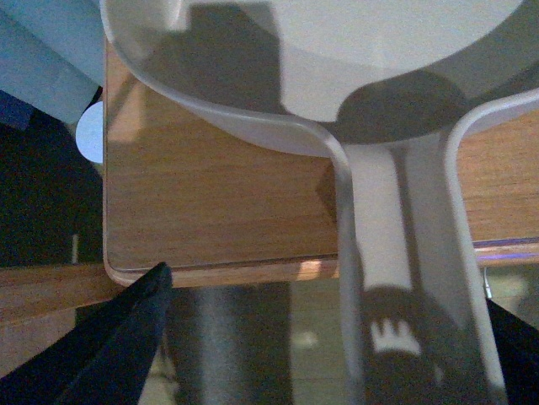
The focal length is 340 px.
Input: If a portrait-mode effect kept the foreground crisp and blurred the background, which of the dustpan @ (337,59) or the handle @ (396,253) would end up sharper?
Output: the handle
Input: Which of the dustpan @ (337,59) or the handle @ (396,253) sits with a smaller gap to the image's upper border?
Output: the dustpan
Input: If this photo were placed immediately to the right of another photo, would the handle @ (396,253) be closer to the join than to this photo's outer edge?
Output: no
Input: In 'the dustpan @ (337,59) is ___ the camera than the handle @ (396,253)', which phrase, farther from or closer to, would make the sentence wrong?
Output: closer to
